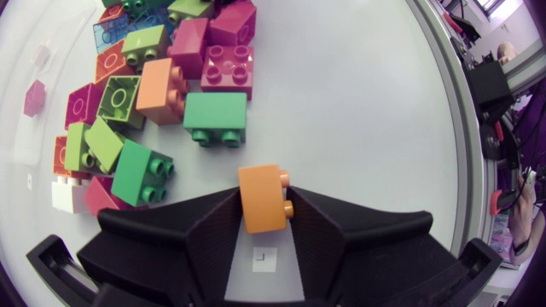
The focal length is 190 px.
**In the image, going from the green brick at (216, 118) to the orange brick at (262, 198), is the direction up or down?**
down

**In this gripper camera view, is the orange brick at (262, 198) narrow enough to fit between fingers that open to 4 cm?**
Yes

